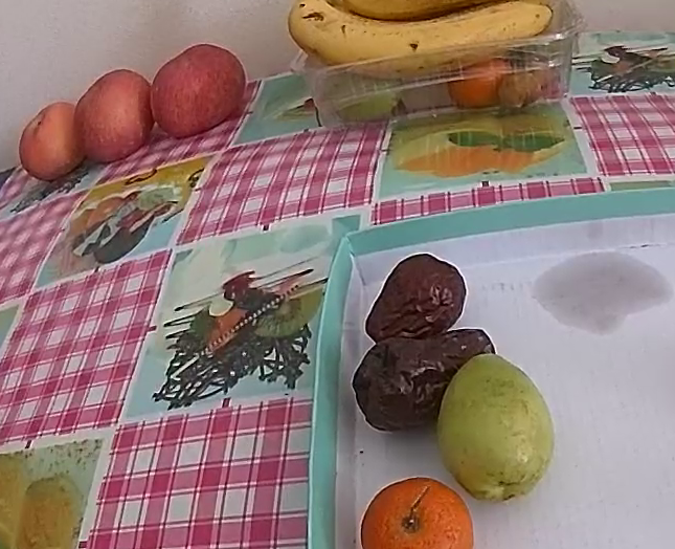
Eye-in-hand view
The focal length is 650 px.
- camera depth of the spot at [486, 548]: 0.189 metres
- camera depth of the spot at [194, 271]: 0.357 metres
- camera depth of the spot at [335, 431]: 0.228 metres
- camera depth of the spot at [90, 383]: 0.321 metres
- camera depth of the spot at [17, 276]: 0.433 metres
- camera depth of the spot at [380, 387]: 0.221 metres
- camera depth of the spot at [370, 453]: 0.231 metres
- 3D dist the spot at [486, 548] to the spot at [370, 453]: 0.059 metres
